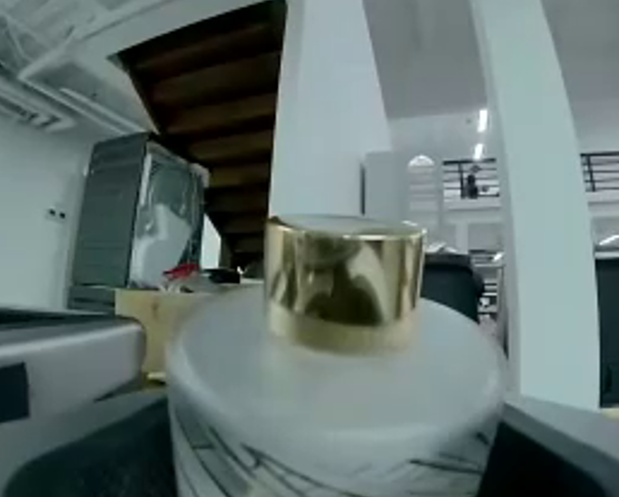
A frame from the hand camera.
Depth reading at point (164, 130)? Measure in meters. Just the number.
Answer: 2.64
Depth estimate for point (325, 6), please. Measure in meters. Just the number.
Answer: 1.81
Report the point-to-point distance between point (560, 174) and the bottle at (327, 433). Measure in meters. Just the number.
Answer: 1.07
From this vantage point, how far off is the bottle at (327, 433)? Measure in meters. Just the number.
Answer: 0.05
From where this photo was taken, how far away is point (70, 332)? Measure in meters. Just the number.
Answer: 0.11
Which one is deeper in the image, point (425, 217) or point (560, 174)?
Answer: point (425, 217)
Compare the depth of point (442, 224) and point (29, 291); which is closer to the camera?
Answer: point (442, 224)
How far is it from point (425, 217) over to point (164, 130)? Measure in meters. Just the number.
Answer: 2.03
